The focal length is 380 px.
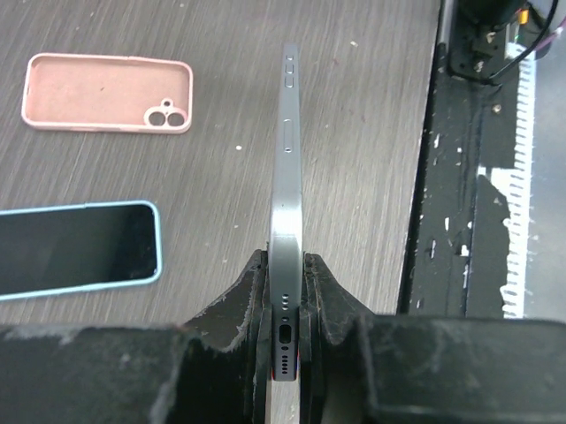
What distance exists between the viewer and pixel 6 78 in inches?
14.58

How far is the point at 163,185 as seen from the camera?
1.210 feet

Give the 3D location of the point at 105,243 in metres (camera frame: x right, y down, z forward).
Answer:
(-0.156, 0.028, 0.340)

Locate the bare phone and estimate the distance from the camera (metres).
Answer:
(286, 194), 0.094 metres

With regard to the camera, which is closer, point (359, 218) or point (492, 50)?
point (359, 218)

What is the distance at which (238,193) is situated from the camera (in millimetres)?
378

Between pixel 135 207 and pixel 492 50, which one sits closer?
pixel 135 207

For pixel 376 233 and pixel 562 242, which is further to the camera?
pixel 562 242

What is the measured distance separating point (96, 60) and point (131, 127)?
82 millimetres

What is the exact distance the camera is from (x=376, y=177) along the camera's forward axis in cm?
40.4

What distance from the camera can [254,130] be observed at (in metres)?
0.395

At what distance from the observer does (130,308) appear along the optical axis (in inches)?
13.41

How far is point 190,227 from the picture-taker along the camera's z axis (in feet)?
1.195

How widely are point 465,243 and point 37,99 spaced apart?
0.451 m

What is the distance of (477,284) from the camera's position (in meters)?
0.390

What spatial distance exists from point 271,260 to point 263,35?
15.45 inches

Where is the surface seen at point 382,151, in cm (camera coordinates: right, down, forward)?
(10.8, -6.6, 41.2)

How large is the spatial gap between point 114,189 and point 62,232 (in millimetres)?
58
